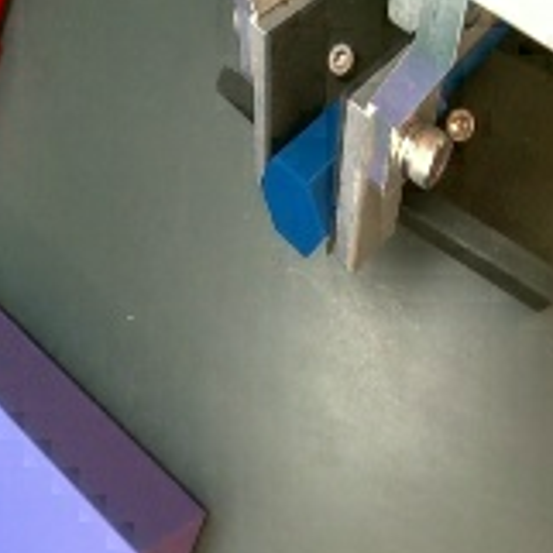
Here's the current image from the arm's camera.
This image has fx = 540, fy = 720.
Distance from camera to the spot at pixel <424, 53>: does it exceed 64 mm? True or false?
True.
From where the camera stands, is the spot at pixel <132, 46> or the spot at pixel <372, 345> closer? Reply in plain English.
That's the spot at pixel <372, 345>.
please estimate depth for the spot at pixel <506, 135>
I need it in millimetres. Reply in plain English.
Looks like 193 mm.
